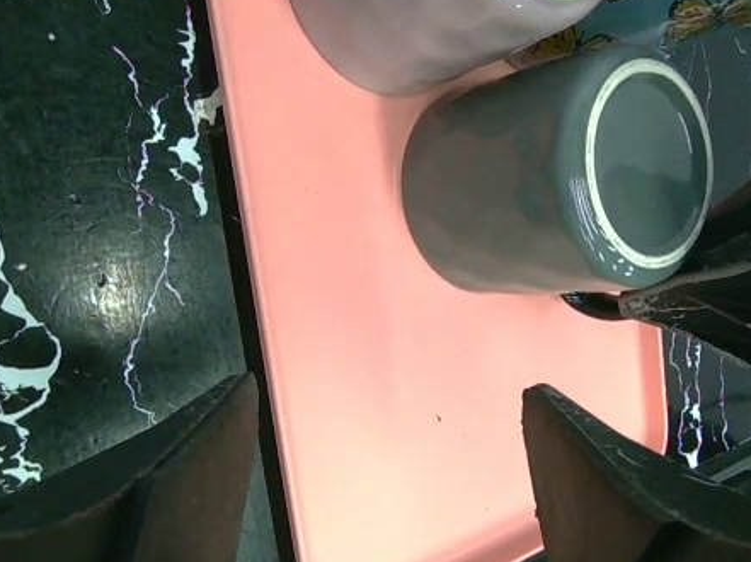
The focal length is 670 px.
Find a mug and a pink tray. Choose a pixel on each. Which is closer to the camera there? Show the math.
Mug: at (557, 179), depth ~ 21.1 cm
Pink tray: at (397, 372), depth ~ 27.3 cm
Depths: 21.1 < 27.3
Answer: mug
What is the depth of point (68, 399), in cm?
20.7
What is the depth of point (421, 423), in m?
0.281
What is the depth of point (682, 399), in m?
0.392
